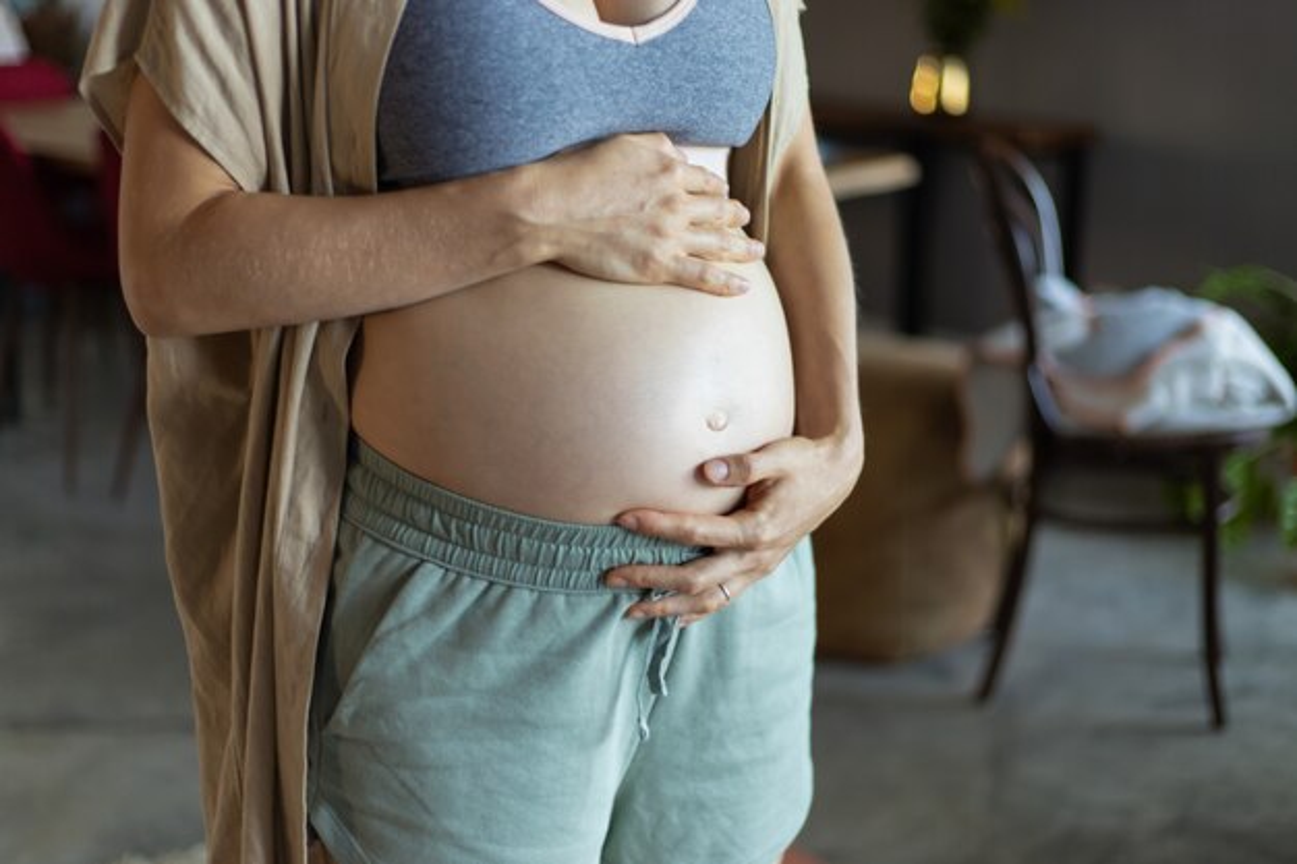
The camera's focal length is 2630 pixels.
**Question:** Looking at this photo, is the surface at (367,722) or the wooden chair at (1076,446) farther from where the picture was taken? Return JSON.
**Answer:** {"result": "wooden chair at (1076,446)"}

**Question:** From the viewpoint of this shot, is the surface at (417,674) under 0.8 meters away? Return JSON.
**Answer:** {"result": false}

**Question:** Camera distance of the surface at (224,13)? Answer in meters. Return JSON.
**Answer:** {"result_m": 1.74}

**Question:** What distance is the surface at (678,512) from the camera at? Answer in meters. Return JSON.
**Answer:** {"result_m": 1.86}

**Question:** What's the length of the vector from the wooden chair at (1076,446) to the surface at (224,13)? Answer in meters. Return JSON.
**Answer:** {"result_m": 2.05}

